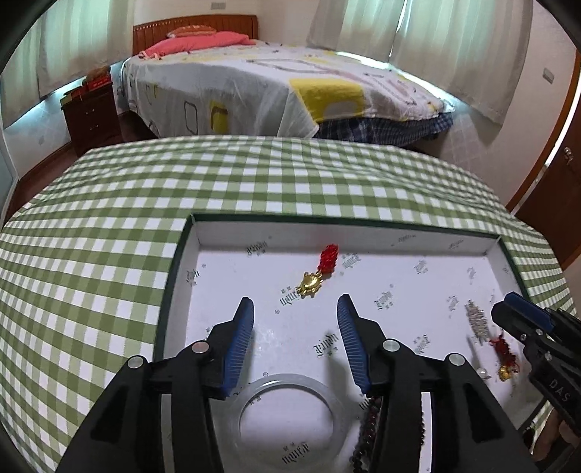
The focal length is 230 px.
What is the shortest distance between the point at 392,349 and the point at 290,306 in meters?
0.09

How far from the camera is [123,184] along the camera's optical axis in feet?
0.72

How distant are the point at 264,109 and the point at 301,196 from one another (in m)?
0.26

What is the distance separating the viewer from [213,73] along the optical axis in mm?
441

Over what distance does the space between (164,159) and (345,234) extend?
0.24 m

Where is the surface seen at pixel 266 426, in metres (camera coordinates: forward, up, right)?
(0.100, -0.110, -0.015)

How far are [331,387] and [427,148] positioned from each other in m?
1.78

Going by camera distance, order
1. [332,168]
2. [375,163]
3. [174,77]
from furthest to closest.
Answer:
[174,77] → [375,163] → [332,168]

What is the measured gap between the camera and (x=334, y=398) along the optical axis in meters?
0.11

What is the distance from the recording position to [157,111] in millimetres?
808

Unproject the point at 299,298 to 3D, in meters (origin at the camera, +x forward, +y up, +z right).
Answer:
(0.159, -0.044, 0.006)

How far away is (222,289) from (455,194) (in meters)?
0.41

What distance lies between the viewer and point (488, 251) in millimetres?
207

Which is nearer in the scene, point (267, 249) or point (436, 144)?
point (267, 249)

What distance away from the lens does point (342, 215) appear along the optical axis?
8.75 inches

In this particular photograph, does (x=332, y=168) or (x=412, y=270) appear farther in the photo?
(x=332, y=168)

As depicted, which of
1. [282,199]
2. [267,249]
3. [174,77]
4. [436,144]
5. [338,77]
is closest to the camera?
[267,249]

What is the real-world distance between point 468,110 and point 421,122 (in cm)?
69.0

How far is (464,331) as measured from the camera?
14.8 cm

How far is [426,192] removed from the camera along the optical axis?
0.860 ft

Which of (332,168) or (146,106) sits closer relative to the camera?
(332,168)

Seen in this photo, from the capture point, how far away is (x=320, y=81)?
0.38 meters

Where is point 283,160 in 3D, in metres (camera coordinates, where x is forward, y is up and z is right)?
(0.286, 0.098, -0.009)
